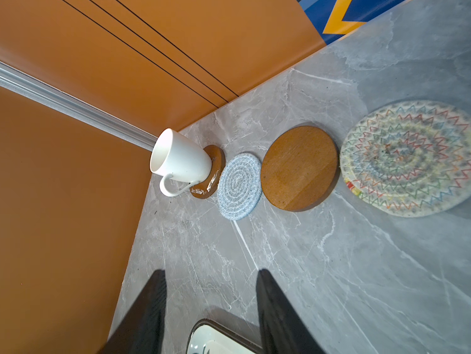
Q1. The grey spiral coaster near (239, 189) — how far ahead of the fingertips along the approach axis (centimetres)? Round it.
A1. 23 cm.

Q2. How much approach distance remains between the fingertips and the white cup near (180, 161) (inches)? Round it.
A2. 11 in.

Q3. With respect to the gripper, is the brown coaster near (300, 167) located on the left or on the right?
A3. Right.

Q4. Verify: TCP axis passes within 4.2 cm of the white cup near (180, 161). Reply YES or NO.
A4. NO.

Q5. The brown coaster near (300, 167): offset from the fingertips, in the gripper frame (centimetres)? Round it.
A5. 11 cm right; 4 cm down; 18 cm forward.

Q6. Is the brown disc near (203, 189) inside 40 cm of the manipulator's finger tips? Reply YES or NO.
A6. YES.

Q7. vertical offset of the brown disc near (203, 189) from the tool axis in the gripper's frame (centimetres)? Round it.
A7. 15 cm down.

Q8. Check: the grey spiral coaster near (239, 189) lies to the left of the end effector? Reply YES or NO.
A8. NO.

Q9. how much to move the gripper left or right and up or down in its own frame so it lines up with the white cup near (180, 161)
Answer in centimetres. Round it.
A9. 5 cm left; 8 cm down.

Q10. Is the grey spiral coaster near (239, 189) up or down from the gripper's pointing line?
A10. Down.

